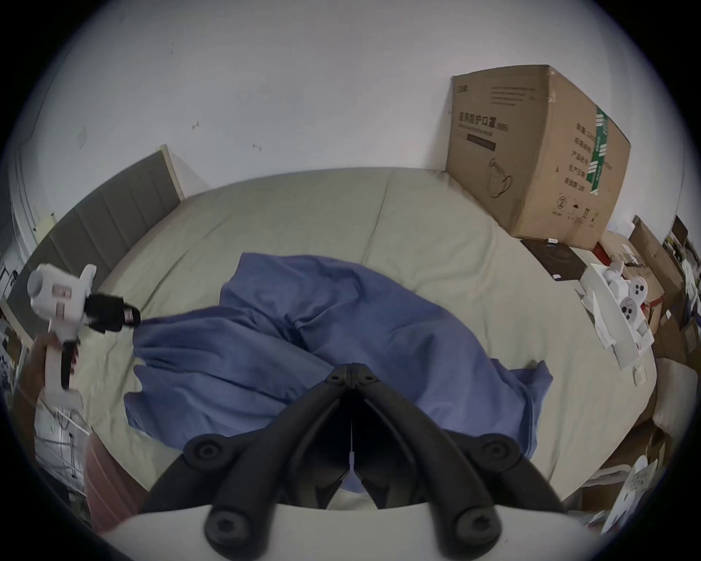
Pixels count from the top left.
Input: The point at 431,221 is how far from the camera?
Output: 49.1 centimeters.
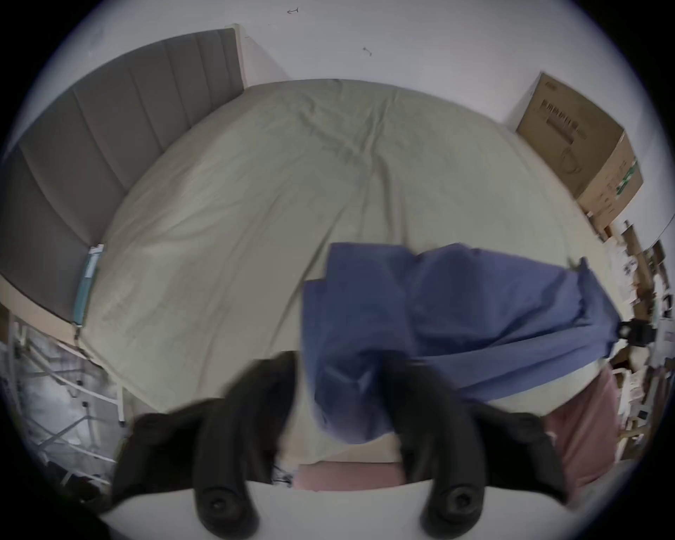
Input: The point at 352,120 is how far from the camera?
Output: 34.0 centimeters.
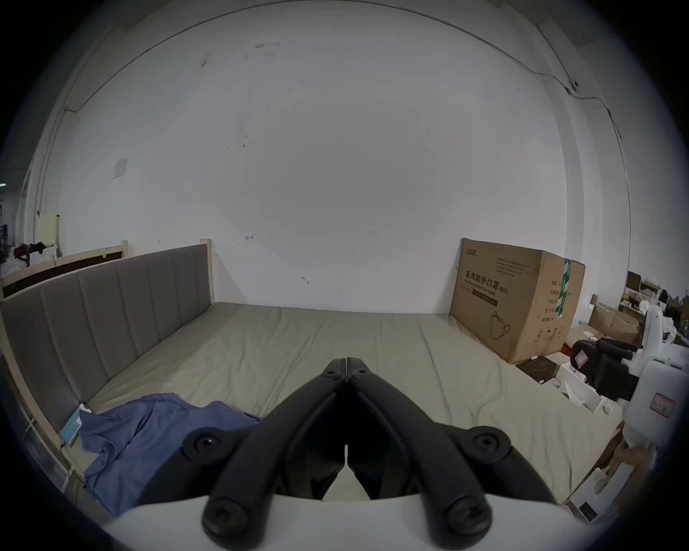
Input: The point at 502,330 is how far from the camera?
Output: 72.6 centimeters.
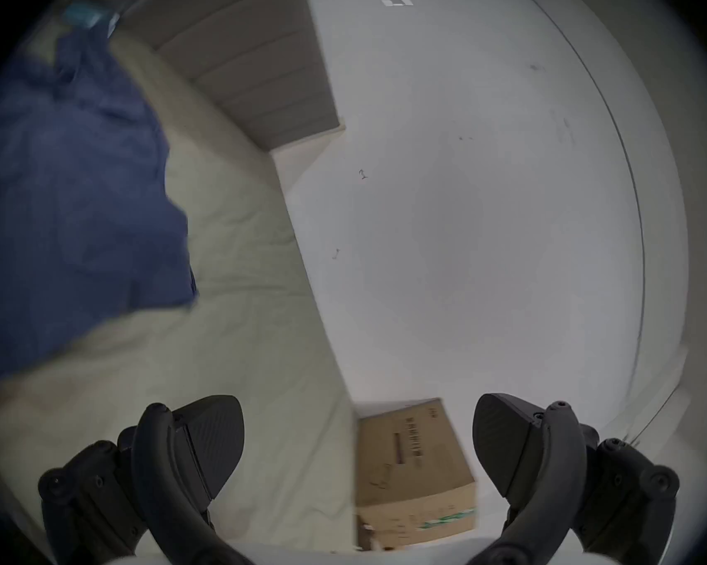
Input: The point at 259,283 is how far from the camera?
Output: 56.8 centimeters.
